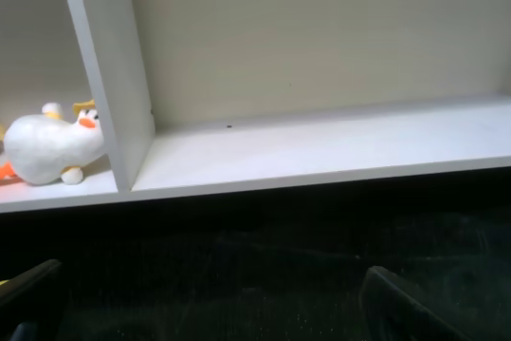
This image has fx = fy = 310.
1. Where does the duck at 50,145 sit laterally compared with the fingertips in meters? Answer in JSON. Positive means left.
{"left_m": 0.172}
2. In the approach direction, what's the distance between the fingertips and the duck at 50,145 in meters? Answer in JSON.
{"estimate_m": 0.216}
